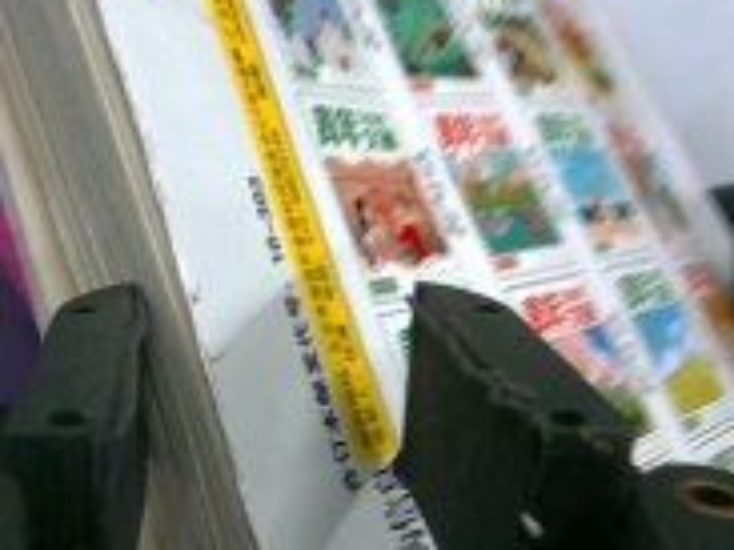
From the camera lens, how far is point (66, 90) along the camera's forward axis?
0.10 meters

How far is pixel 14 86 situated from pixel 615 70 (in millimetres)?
188

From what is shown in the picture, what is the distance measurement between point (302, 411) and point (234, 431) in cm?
1.1

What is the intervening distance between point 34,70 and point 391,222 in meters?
0.06

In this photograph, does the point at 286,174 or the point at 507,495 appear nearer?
the point at 507,495

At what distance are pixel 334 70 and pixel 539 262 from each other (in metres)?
0.06

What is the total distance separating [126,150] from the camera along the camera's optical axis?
9.4cm

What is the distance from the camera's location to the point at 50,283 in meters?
0.11

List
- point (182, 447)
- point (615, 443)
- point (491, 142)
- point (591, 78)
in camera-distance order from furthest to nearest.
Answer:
point (591, 78) → point (491, 142) → point (182, 447) → point (615, 443)

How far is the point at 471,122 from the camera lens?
0.18 meters

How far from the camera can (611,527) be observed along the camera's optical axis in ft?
0.24

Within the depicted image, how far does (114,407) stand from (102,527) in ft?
0.03

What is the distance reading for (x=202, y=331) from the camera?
0.09 metres

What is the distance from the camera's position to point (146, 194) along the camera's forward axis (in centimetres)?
9.4

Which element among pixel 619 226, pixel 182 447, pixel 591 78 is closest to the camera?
pixel 182 447

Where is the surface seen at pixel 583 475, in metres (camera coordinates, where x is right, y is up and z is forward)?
(0.017, -0.016, 0.073)

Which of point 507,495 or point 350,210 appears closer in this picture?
point 507,495

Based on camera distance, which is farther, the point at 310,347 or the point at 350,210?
the point at 350,210

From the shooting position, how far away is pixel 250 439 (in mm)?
93

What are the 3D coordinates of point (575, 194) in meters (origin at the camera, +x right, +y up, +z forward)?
(0.045, 0.018, 0.206)

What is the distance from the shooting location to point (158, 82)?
0.329 feet

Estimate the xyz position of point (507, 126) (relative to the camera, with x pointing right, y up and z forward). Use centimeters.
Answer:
(2.9, 3.2, 19.5)

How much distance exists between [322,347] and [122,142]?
3.6 cm
